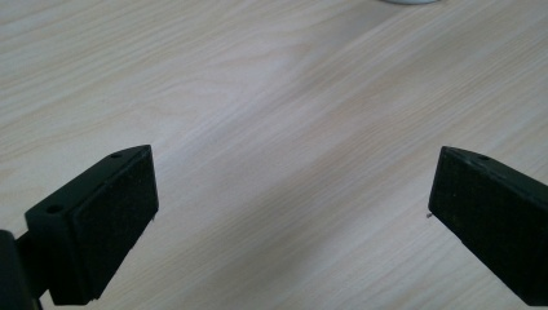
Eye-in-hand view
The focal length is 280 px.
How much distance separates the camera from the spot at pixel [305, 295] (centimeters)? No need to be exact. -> 16 cm
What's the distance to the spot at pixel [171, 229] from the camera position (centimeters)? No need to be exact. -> 17 cm
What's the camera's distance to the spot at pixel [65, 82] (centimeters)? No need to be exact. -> 19 cm
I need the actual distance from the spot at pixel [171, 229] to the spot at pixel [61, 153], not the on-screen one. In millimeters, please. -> 87 mm
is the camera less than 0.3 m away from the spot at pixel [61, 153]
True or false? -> True
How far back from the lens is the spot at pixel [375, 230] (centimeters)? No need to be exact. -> 17 cm
